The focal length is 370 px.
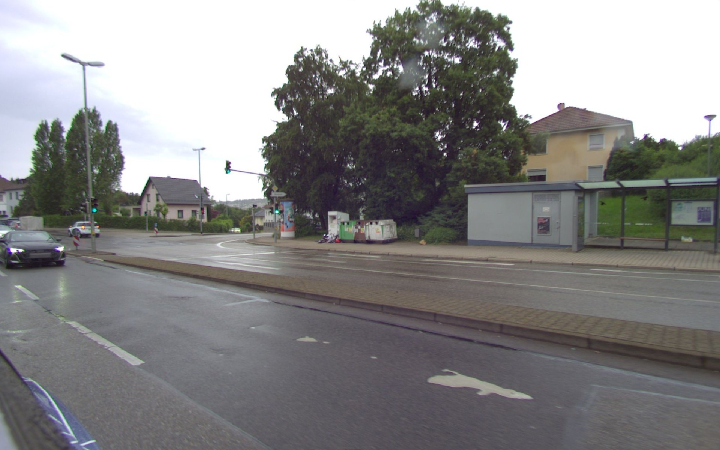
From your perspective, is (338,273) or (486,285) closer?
(486,285)

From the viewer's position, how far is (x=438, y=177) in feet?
93.2

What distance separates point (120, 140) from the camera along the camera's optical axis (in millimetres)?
56421

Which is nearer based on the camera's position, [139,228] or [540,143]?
[540,143]

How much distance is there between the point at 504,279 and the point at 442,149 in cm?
1985

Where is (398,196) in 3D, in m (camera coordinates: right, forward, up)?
(3.05, 25.78, 1.80)

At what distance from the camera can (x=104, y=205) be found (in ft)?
178

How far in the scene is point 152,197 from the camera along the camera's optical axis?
67.3m

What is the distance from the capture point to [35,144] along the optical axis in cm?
5525

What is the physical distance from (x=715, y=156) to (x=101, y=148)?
64951 millimetres

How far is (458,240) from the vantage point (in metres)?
23.7

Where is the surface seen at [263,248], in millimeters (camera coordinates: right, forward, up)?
(-6322, 26071, -1656)

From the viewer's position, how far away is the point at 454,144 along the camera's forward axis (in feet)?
92.0

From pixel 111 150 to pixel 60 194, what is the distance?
10.3 meters

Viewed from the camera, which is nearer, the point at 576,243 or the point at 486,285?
the point at 486,285

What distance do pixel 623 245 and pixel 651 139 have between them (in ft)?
60.5

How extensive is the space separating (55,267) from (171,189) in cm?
5811

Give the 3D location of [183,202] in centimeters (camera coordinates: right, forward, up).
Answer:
(-3105, 6801, 378)

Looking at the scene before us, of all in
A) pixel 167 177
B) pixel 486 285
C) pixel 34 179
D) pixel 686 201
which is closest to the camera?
pixel 486 285

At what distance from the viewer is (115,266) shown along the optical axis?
48.9ft

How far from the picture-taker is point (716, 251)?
45.0 feet

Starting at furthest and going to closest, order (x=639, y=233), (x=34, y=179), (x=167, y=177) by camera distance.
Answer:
(x=167, y=177) > (x=34, y=179) > (x=639, y=233)

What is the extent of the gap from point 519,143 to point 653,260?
1309 centimetres
